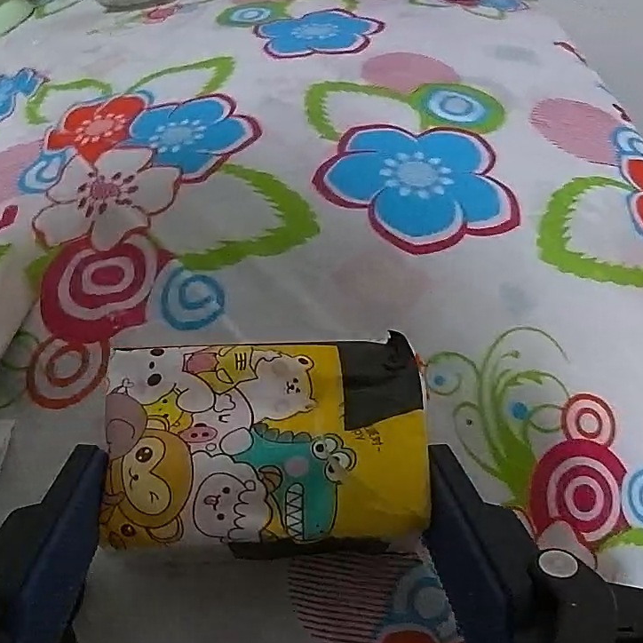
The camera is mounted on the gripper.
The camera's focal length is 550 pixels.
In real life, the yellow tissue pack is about 6.8 cm long.
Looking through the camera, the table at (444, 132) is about 22.9 cm away.
